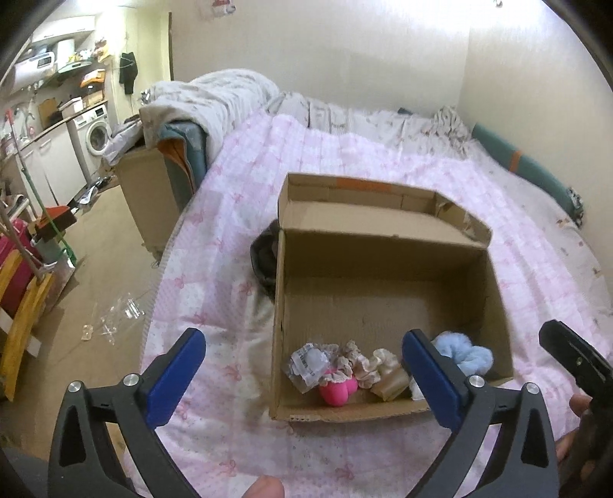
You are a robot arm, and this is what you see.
camera range to the spot at pixel (425, 176) - 66.3 cm
estimated 3D distance, the spot at pixel (425, 176) to the spot at pixel (314, 300) - 61.5 cm
farther-by the spot at pixel (314, 300) vs the spot at pixel (266, 456) - 12.5 cm
distance from camera to the spot at pixel (259, 173) - 50.9 cm
depth at the spot at pixel (291, 360) - 25.6 cm
the spot at pixel (408, 261) camera depth - 28.7 cm
